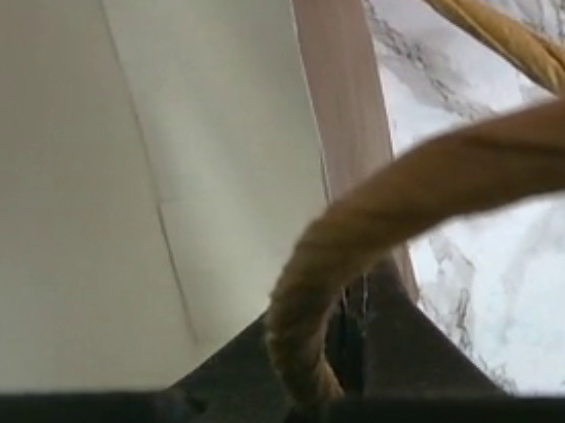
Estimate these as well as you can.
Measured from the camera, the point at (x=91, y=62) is 35.2 cm away.
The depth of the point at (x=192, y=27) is 34.6 cm.
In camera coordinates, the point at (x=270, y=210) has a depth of 35.8 cm.
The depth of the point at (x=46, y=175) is 35.8 cm.
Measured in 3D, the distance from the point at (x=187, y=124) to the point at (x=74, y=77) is 5.1 cm.
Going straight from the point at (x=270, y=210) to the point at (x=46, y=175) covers 9.6 cm.
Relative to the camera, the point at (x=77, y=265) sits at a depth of 36.6 cm.
